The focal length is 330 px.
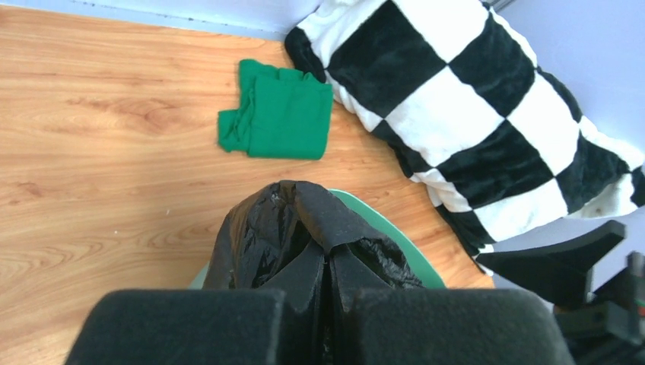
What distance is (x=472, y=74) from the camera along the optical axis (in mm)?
550

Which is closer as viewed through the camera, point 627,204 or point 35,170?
point 35,170

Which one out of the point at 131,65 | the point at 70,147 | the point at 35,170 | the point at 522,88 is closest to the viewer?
the point at 35,170

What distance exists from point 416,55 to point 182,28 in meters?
0.387

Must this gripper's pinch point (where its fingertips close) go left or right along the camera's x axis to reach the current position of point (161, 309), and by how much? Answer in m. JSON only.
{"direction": "left", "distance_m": 0.016}

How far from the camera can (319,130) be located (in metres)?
0.576

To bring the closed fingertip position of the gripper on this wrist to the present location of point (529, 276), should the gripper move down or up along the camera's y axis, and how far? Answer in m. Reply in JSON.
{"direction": "down", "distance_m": 0.067}

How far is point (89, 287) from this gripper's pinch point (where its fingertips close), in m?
0.371

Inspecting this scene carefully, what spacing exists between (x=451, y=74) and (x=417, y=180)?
9.98 inches

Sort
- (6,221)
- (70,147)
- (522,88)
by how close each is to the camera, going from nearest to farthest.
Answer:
(6,221), (70,147), (522,88)

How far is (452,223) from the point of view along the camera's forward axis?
747 mm

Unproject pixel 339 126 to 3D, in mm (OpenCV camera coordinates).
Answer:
(22, -119, 660)

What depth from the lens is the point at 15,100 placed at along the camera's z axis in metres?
0.385

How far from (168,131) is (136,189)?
0.097m

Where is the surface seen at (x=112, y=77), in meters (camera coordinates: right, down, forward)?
(-0.299, -0.151, 0.451)

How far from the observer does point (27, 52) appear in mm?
405

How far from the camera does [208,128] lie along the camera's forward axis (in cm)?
50.8

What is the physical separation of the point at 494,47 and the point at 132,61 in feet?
1.893

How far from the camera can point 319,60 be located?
2.004 ft

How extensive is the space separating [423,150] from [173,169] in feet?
1.405

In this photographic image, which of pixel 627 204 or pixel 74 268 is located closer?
pixel 74 268

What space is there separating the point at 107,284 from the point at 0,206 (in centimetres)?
13.7

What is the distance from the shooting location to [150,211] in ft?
1.420

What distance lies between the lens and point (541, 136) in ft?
1.870

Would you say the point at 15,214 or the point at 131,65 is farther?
the point at 131,65

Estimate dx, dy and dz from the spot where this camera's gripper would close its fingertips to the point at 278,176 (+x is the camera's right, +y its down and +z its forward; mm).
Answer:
(-84, -35, 403)

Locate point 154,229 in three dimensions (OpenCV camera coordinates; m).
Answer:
(-0.229, 0.057, 0.429)
